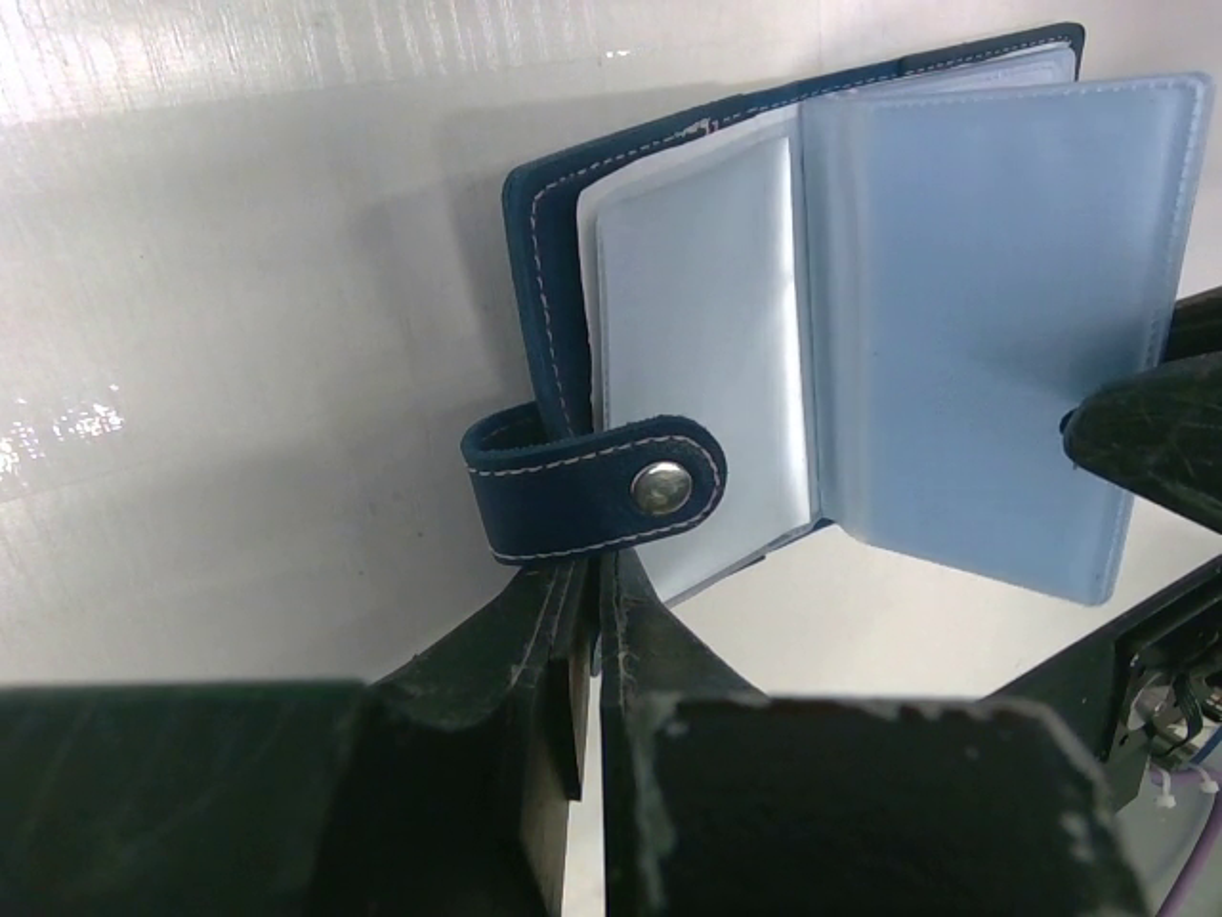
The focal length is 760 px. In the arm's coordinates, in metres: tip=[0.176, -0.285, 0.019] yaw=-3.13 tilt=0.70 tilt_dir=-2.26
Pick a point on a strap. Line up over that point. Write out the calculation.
Strap: at (592, 493)
Where the gripper would land: (560, 513)
Offset right in the image: about -0.009 m, ignoring height (the point only appears right of the landing spot because of the viewpoint)
Offset up in the image: about 0.020 m
Image right, in the arm's axes = (cos(yaw), sin(yaw)) = (cos(-3.13), sin(-3.13)) = (-1.000, -0.012)
Image up, in the arm's axes = (-sin(yaw), cos(yaw)) = (0.012, -1.000)
Move = offset right * image right + offset up * image up = -0.009 * (-1.000, -0.012) + 0.020 * (0.012, -1.000) = (0.009, -0.020) m
Target = tip + move = (0.176, -0.285) + (0.009, -0.020) = (0.185, -0.305) m
Distance to move = sqrt(0.009^2 + (-0.020)^2) = 0.022 m
Lined up already (within 0.02 m)? 0.022 >= 0.02, so no
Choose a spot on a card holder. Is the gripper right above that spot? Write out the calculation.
Card holder: at (545, 249)
Where the gripper would land: (560, 513)
Offset right in the image: about -0.008 m
Offset up in the image: about 0.056 m
Image right, in the arm's axes = (cos(yaw), sin(yaw)) = (cos(-3.13), sin(-3.13)) = (-1.000, -0.012)
Image up, in the arm's axes = (-sin(yaw), cos(yaw)) = (0.012, -1.000)
Move = offset right * image right + offset up * image up = -0.008 * (-1.000, -0.012) + 0.056 * (0.012, -1.000) = (0.009, -0.056) m
Target = tip + move = (0.176, -0.285) + (0.009, -0.056) = (0.185, -0.341) m
Distance to move = sqrt(0.009^2 + (-0.056)^2) = 0.057 m
Lined up (within 0.02 m)? 0.057 >= 0.02, so no
